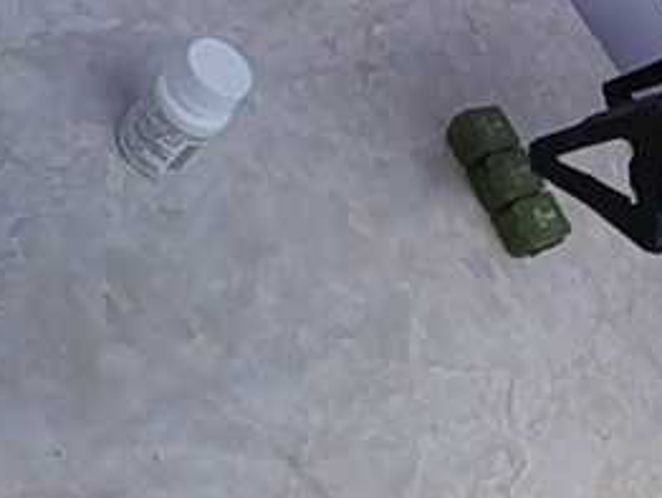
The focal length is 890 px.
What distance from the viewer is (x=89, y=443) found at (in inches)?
11.71

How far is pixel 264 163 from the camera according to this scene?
16.26 inches

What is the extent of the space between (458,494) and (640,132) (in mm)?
177

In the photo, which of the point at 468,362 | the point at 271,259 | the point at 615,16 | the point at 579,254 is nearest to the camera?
the point at 271,259

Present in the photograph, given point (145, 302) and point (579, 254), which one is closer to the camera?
point (145, 302)

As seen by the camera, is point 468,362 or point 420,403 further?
point 468,362

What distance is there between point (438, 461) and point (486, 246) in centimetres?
13.9

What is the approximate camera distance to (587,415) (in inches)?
18.64

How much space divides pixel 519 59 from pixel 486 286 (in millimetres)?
219

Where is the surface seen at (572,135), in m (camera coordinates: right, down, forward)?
(0.117, -0.052, 0.418)

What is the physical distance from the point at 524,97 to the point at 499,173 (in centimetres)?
12.5

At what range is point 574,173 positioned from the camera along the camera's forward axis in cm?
42.4

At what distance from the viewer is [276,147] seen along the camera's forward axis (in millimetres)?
423

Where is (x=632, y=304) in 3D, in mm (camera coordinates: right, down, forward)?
(195, 38, 555)

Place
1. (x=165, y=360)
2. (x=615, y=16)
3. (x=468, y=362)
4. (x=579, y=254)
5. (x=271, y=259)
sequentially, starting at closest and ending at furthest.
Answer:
(x=165, y=360)
(x=271, y=259)
(x=468, y=362)
(x=579, y=254)
(x=615, y=16)

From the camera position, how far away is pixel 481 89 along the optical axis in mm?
564

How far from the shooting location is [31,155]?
0.336 meters

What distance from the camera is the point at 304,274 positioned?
1.300 feet

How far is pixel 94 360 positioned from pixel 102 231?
0.055 meters

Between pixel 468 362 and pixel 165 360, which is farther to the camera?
pixel 468 362

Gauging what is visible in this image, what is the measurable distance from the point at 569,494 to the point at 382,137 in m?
0.211

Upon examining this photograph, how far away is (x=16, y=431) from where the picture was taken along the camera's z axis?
0.283m

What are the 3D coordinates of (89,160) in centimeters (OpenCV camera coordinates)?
(-9.8, -3.6, 35.3)
